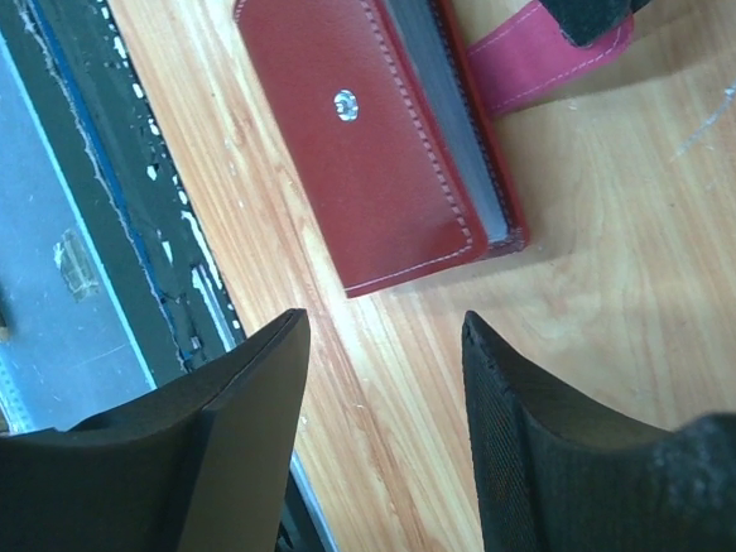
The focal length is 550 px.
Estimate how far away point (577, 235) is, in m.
0.159
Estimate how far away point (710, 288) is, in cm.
14.1
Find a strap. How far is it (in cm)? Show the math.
Position in the image: (523, 58)
Edges: (528, 4), (569, 81)
Apparent size = sqrt((569 - 528)^2 + (81 - 4)^2) = 87 px
True size ≈ 2.3 cm
Depth = focal length * true size / apparent size = 550 * 2.3 / 87 = 14.5 cm
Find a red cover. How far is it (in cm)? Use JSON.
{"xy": [385, 192], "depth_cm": 15.7}
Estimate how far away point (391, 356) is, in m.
0.221
